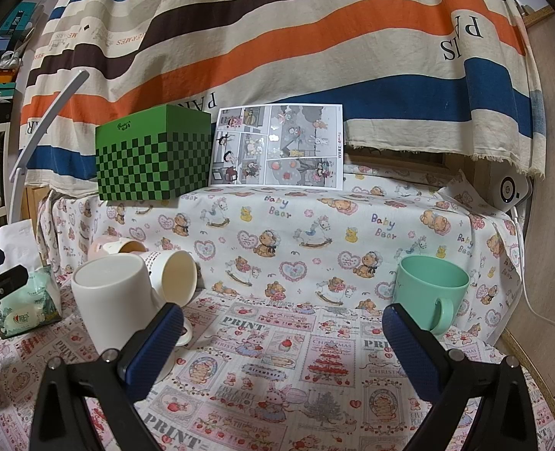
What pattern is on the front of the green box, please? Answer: The front of the box has a black and green checkered pattern.
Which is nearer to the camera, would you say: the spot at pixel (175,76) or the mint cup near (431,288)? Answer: The mint cup near (431,288).
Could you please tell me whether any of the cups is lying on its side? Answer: Yes, a cup is lying on its side on the left.
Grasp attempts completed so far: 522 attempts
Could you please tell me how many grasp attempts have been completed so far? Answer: 522 attempts
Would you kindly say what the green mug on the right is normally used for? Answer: It is normally used for drinking beverages such as coffee or tea.
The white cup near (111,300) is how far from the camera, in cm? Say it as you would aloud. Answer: Fourteen centimetres.
